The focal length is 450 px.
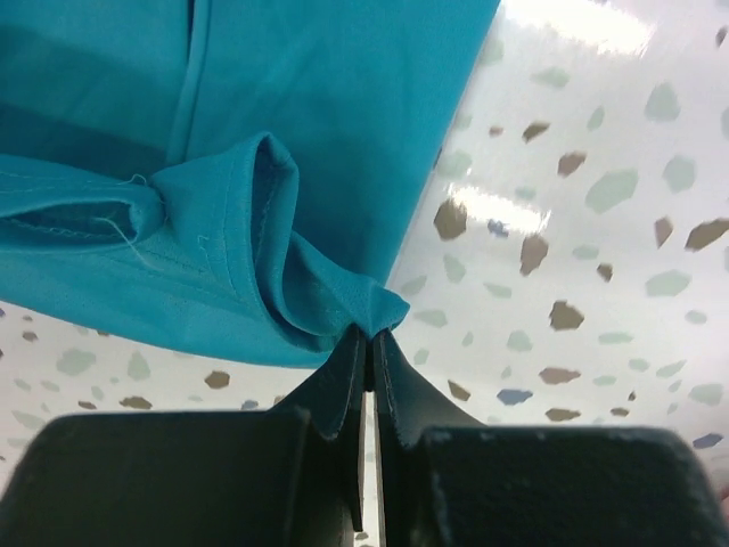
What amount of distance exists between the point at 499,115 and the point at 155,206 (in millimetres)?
127

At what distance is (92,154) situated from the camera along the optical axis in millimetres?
180

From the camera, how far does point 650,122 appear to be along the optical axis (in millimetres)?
169

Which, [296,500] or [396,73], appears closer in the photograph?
[296,500]

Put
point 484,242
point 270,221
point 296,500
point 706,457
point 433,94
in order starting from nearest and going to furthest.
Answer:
1. point 296,500
2. point 270,221
3. point 433,94
4. point 484,242
5. point 706,457

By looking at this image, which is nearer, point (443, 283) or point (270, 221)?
point (270, 221)

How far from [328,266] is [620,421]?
0.21 m

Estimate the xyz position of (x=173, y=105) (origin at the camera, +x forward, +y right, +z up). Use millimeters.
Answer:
(170, -77, 67)

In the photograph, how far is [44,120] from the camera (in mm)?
175

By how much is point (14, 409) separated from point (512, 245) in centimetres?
30.6

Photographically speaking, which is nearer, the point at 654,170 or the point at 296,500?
the point at 296,500

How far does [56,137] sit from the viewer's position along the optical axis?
0.584ft

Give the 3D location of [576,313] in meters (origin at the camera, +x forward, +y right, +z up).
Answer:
(0.216, 0.098, -0.016)

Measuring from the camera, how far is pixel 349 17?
15.3 cm

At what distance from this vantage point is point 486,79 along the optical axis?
0.537 ft

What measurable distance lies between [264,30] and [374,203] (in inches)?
2.91

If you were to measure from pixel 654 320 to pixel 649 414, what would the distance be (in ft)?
0.22

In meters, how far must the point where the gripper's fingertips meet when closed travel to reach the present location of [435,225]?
0.07

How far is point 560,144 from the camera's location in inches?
6.88

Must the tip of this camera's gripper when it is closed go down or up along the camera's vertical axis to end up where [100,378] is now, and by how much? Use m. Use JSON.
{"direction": "down", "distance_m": 0.038}

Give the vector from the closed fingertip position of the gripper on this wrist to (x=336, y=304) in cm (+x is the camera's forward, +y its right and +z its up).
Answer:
(0.2, -1.1, 1.0)

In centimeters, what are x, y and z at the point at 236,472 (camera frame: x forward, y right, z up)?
(3.1, -0.9, -1.3)

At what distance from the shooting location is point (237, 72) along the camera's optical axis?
16.4 cm

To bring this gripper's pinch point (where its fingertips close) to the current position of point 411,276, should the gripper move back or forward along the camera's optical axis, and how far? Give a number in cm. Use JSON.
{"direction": "forward", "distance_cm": 6.0}

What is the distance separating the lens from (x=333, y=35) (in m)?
0.16

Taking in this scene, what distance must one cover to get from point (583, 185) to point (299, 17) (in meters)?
0.13

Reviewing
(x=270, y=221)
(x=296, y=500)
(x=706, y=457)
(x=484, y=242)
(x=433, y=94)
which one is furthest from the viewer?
(x=706, y=457)
